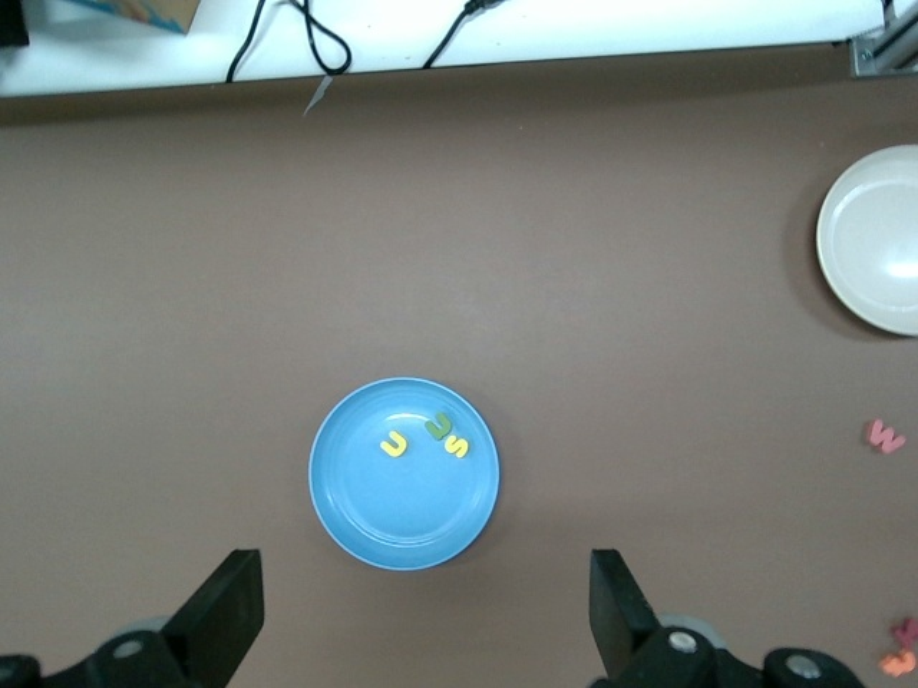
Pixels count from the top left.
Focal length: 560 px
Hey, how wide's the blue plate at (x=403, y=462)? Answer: 19.7cm
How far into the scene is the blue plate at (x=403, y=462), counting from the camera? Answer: 59.2cm
